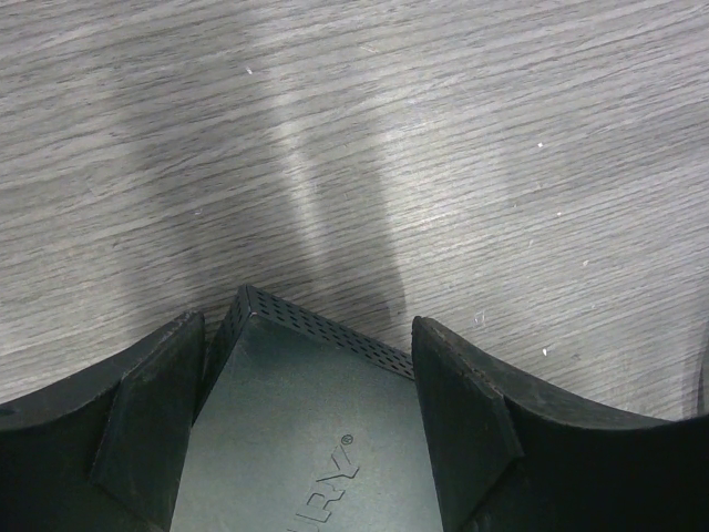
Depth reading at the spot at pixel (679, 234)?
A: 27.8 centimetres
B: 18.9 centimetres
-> B
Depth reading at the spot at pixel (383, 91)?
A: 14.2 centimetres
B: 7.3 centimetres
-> A
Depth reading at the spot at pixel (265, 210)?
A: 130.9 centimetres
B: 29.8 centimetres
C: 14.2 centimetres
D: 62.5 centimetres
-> C
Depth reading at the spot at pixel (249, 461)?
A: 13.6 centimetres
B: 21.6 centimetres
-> A
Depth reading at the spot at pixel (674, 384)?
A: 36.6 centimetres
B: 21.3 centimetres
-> B
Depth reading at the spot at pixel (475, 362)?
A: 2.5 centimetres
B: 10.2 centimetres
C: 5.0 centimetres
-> B
